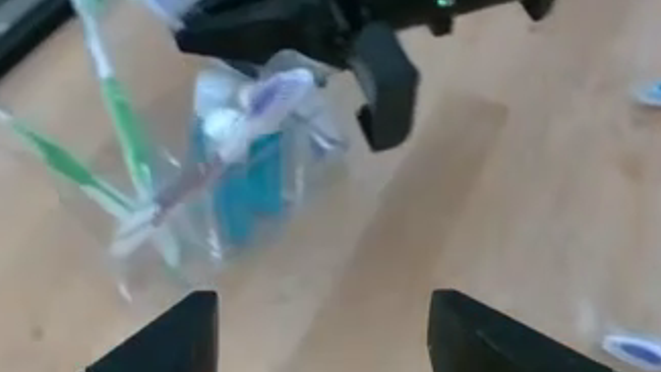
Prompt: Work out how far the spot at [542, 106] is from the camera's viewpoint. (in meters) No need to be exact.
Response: 0.48 m

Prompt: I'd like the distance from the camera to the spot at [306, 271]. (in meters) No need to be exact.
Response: 0.39 m

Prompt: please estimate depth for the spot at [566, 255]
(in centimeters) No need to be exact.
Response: 41 cm

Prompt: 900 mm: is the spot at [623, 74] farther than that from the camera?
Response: No

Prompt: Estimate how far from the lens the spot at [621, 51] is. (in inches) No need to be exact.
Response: 21 in

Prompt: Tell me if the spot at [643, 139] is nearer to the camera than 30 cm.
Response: No

